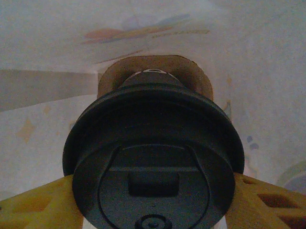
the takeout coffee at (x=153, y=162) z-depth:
7 cm.
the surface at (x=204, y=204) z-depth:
8 cm.
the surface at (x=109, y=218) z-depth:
8 cm.
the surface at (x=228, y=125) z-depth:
9 cm.
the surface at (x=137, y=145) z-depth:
7 cm.
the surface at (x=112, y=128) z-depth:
8 cm.
